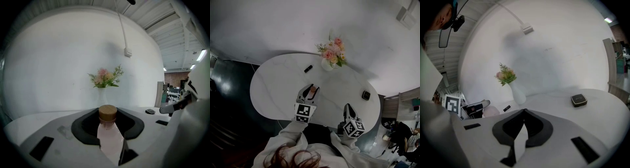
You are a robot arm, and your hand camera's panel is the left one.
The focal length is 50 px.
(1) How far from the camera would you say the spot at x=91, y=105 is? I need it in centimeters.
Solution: approximately 38.7 centimeters
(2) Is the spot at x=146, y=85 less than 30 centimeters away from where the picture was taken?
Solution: no
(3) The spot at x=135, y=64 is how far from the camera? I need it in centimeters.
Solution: approximately 53.2 centimeters
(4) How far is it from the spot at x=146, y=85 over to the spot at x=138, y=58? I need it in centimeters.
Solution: approximately 43.5 centimeters
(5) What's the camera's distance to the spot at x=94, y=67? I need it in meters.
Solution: approximately 0.381 meters
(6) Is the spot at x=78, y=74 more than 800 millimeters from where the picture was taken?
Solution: no
